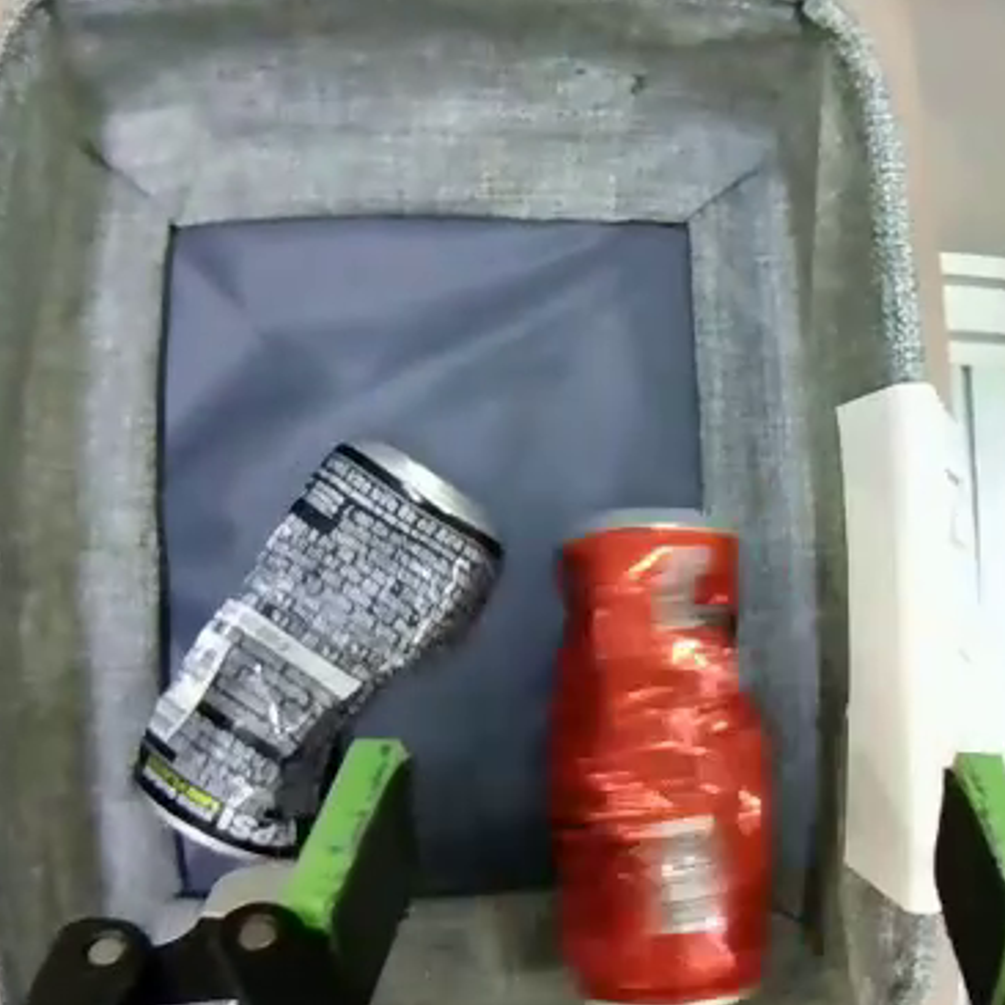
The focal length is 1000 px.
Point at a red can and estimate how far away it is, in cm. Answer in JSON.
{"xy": [657, 742], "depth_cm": 24.0}
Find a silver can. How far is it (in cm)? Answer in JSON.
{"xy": [377, 569], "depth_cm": 24.9}
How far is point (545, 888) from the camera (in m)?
0.281
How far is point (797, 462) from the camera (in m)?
0.290
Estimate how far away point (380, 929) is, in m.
0.117
